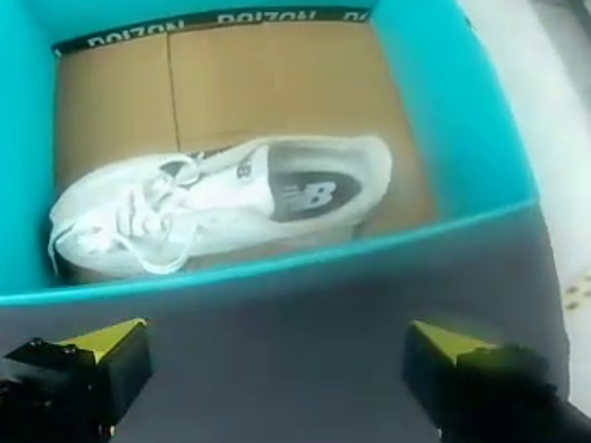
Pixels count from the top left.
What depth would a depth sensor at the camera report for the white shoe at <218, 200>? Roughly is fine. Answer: 237mm.
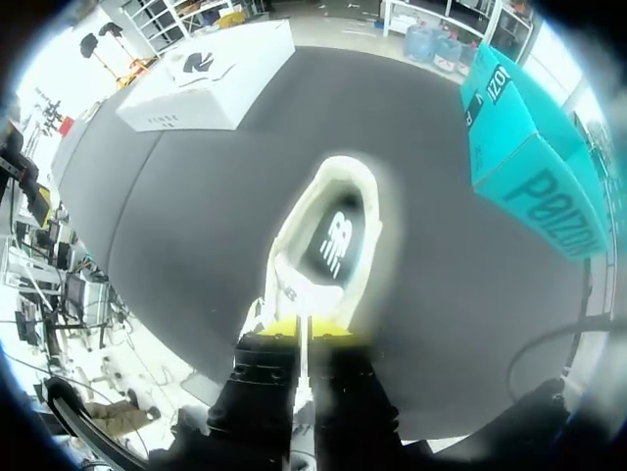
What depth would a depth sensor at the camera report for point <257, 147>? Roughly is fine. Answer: 290mm.
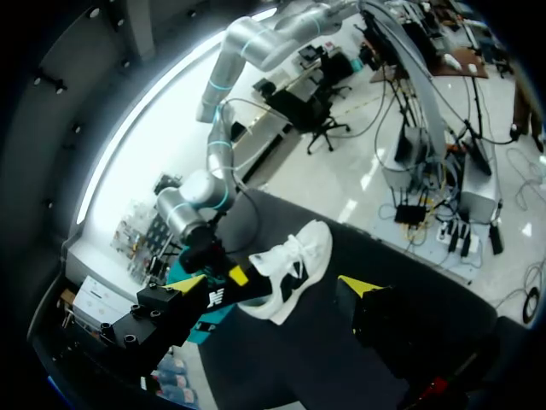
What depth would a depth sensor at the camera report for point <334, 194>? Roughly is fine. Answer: 1638mm.
